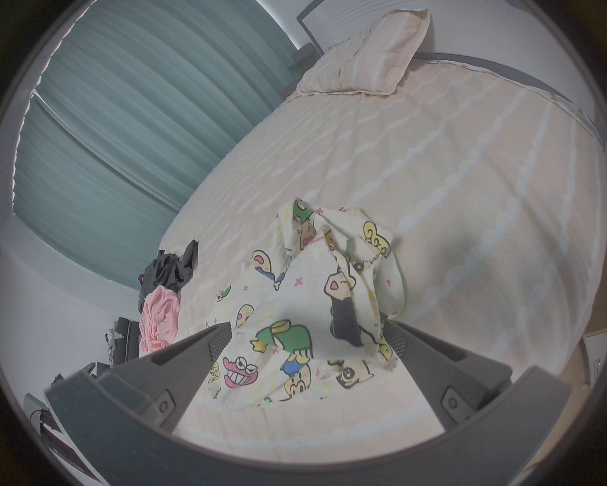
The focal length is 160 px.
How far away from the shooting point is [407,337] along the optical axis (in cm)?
6.3

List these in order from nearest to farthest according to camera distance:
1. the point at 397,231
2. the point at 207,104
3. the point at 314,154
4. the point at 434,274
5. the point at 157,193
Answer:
1. the point at 434,274
2. the point at 397,231
3. the point at 314,154
4. the point at 207,104
5. the point at 157,193

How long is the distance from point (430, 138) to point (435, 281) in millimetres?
216

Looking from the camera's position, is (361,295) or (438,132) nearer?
(361,295)

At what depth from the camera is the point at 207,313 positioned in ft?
0.98

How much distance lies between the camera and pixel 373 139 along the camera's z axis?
0.818ft

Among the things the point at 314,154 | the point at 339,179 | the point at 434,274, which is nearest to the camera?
the point at 434,274

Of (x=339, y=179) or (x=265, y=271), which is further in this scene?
(x=339, y=179)

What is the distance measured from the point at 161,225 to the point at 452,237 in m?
2.04

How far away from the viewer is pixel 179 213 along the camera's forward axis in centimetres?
115.4

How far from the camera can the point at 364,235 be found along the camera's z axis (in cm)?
14.9

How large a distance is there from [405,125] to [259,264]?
33.1 cm

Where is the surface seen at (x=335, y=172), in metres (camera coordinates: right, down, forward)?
(0.056, -0.121, 0.265)

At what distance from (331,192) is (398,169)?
106 millimetres

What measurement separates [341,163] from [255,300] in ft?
0.85

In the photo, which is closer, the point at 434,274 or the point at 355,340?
the point at 355,340

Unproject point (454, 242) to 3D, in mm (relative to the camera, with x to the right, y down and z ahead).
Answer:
(150, 0, 127)

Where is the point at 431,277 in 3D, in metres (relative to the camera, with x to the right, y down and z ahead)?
(0.122, 0.033, 0.129)

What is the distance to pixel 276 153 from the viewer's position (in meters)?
0.45

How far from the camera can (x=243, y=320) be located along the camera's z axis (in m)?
0.19

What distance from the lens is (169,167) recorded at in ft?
3.55

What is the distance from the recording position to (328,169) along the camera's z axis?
0.913ft

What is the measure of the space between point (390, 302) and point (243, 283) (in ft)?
0.60
